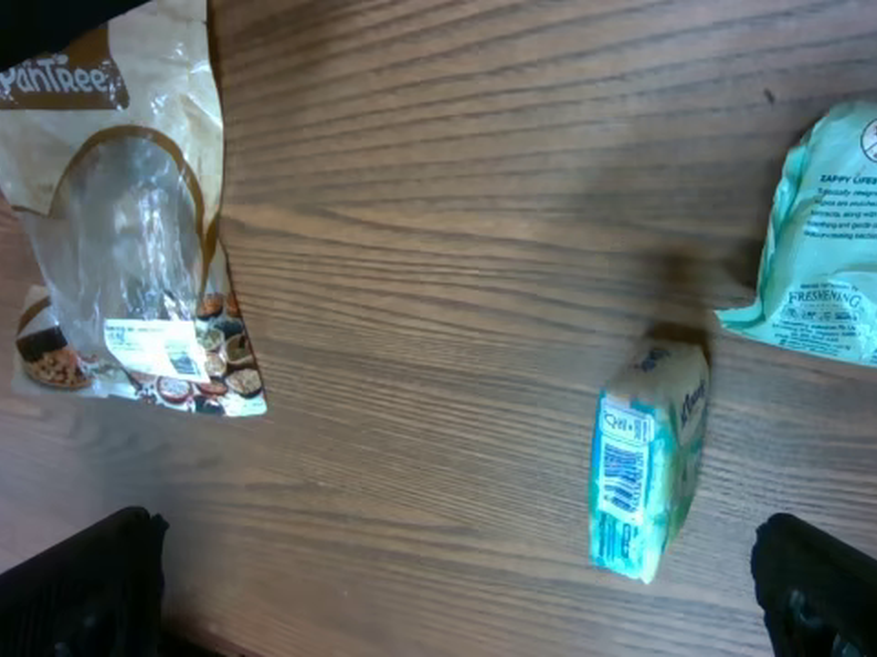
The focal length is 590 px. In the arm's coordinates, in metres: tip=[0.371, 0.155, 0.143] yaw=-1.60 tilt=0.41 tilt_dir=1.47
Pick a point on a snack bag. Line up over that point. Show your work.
Snack bag: pixel (95, 117)
Where the gripper would land: (635, 276)
Offset right in the picture: about -0.254 m
Offset up in the picture: about 0.051 m
Picture right, in the arm's axes = (cos(yaw), sin(yaw)) = (cos(-1.60), sin(-1.60)) = (-0.029, -1.000)
Picture up, in the arm's axes = (-sin(yaw), cos(yaw)) = (1.000, -0.029)
Move = offset right * picture right + offset up * picture up = -0.254 * (-0.029, -1.000) + 0.051 * (1.000, -0.029) = (0.058, 0.253) m
Goal = tip + move = (0.371, 0.155) + (0.058, 0.253) = (0.429, 0.408) m
Distance to move = sqrt(0.058^2 + 0.253^2) = 0.260 m
Lined up to begin with (within 0.02 m)? 0.260 >= 0.02, so no
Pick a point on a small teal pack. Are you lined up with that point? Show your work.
Small teal pack: pixel (651, 407)
Where the gripper would land: (635, 276)
Offset right in the picture: about 0.016 m
Offset up in the picture: about -0.024 m
Picture right, in the arm's axes = (cos(yaw), sin(yaw)) = (cos(-1.60), sin(-1.60)) = (-0.029, -1.000)
Picture up, in the arm's axes = (-sin(yaw), cos(yaw)) = (1.000, -0.029)
Move = offset right * picture right + offset up * picture up = 0.016 * (-0.029, -1.000) + (-0.024) * (1.000, -0.029) = (-0.024, -0.015) m
Goal = tip + move = (0.371, 0.155) + (-0.024, -0.015) = (0.347, 0.140) m
Distance to move = sqrt((-0.024)^2 + (-0.015)^2) = 0.028 m
Lined up (within 0.02 m)? 0.028 >= 0.02, so no
